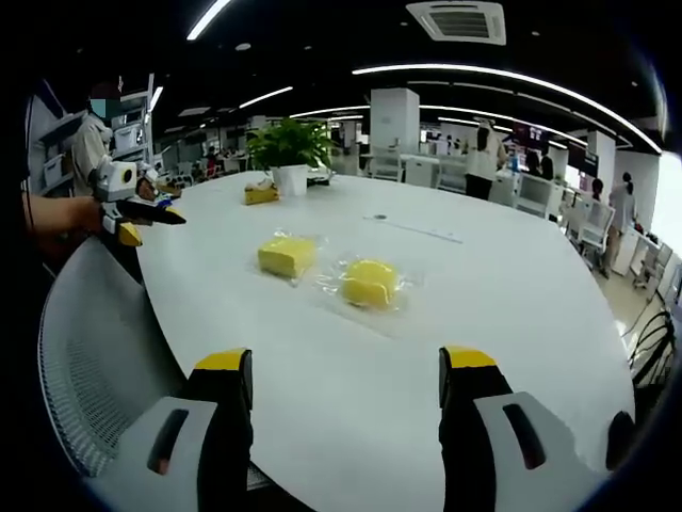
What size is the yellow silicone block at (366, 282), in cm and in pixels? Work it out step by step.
Actual size ~ 7.4 cm
Edge pixels: (344, 279), (396, 287)
Size in the image = sqrt((396 - 344)**2 + (287 - 279)**2) = 53 px
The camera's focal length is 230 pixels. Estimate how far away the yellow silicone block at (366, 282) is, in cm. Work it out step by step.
Distance from the camera = focal length * actual size / size in the image = 230 * 7.4 / 53 = 32.1 cm
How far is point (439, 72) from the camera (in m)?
3.30
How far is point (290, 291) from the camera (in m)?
0.35
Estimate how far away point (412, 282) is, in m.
0.37
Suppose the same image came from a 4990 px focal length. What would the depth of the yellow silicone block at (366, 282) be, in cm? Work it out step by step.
Distance from the camera = focal length * actual size / size in the image = 4990 * 7.4 / 53 = 696.7 cm
